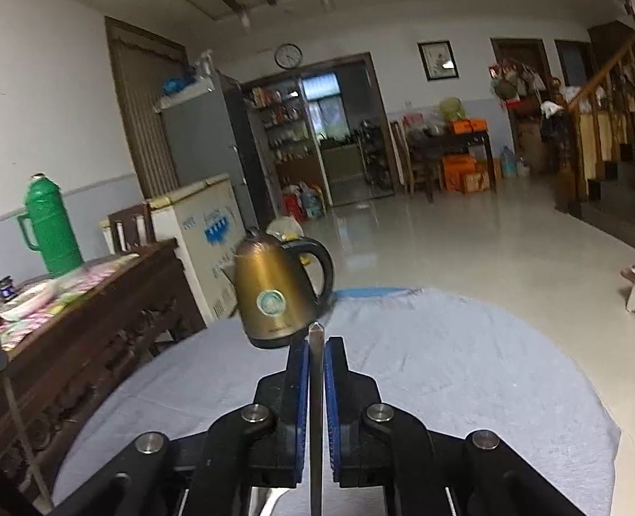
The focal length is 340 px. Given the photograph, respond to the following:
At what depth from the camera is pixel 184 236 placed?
173.2cm

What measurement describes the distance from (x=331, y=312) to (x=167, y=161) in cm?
261.2

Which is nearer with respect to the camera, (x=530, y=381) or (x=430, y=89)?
(x=530, y=381)

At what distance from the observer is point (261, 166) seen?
3.366 metres

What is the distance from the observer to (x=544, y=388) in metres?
0.371

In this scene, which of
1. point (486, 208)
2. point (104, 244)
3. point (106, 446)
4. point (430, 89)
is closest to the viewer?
point (106, 446)

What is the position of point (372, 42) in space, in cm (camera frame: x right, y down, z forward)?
(73.4, -281.7, 376.5)

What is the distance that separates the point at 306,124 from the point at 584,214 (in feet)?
11.582

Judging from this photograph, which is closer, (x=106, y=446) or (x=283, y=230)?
(x=106, y=446)

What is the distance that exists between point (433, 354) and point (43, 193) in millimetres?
1028

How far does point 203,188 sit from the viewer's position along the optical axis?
206.8 cm

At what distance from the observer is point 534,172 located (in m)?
3.801

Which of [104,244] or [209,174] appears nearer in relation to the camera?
[104,244]

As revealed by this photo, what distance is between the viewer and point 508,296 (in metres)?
1.620

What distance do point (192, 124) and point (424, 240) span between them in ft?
7.285

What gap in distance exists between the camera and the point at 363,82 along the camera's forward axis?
13.729ft

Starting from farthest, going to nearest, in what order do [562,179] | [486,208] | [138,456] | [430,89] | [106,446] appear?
1. [430,89]
2. [486,208]
3. [562,179]
4. [106,446]
5. [138,456]

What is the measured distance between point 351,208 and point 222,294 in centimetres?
257.5

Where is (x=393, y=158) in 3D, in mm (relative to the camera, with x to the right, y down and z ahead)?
(1015, -1332, 4336)

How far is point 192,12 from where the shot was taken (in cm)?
268.4

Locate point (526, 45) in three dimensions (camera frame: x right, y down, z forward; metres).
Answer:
(2.991, -3.030, 3.444)

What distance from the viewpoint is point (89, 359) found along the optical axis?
57.3 cm

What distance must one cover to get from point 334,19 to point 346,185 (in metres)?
2.415
